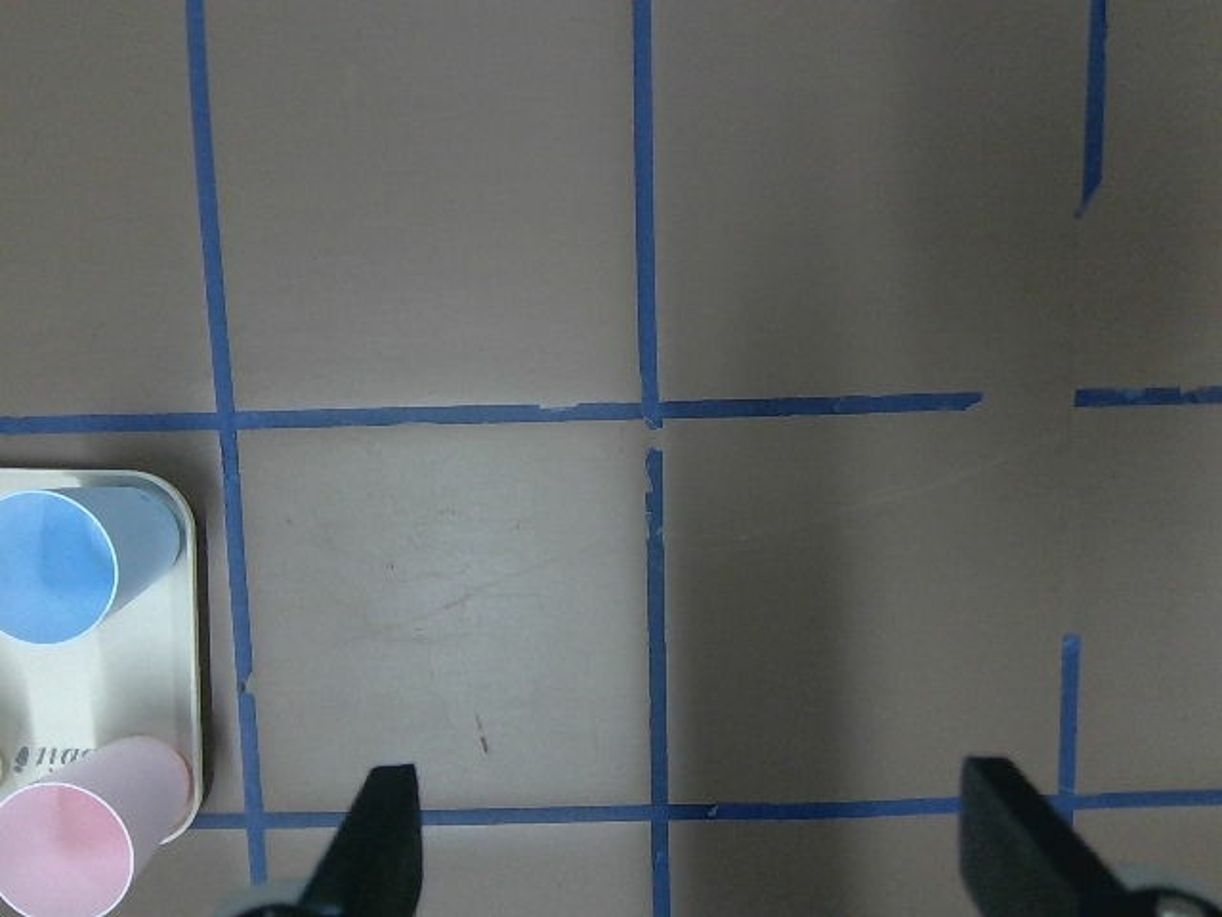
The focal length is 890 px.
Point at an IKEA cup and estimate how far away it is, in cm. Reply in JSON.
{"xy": [83, 549], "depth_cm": 48.8}
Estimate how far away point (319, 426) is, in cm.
50.1
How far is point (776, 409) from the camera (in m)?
0.498
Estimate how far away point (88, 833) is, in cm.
49.0
